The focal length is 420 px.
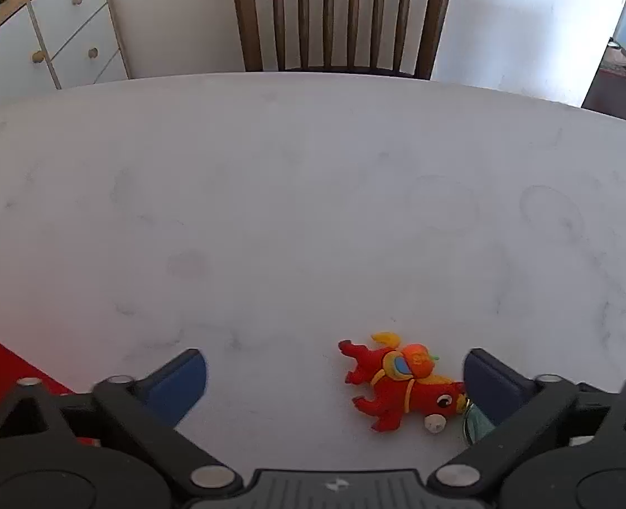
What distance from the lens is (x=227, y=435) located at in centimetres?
15.9

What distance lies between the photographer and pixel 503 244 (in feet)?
0.695

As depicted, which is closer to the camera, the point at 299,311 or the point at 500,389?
the point at 500,389

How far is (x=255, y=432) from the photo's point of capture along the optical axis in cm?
16.0

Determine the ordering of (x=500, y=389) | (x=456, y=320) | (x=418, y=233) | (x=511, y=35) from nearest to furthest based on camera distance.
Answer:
(x=500, y=389) < (x=456, y=320) < (x=418, y=233) < (x=511, y=35)

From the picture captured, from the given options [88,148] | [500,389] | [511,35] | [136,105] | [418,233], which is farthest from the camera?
[511,35]

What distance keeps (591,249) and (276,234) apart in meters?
0.185

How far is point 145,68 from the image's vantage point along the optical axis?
96.0 centimetres

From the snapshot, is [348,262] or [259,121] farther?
[259,121]

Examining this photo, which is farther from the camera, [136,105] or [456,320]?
[136,105]

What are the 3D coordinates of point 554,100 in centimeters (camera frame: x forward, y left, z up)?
(101.8, -70.2, 45.5)

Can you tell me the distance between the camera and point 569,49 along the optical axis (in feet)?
2.881

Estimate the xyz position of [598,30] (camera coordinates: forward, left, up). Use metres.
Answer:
(0.808, -0.760, 0.608)

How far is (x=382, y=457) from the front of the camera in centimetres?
15.3

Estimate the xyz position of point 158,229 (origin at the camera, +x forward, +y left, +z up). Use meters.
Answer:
(0.221, 0.086, 0.014)

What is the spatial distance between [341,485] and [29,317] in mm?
208

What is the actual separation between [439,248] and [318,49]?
81.0 centimetres

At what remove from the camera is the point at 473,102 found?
0.935ft

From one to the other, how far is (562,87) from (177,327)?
122.6 cm

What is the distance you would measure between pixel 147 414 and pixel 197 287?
12.2 cm

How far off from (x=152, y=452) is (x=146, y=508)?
1.8 cm

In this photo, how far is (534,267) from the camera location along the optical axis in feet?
0.668

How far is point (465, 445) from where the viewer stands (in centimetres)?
15.4
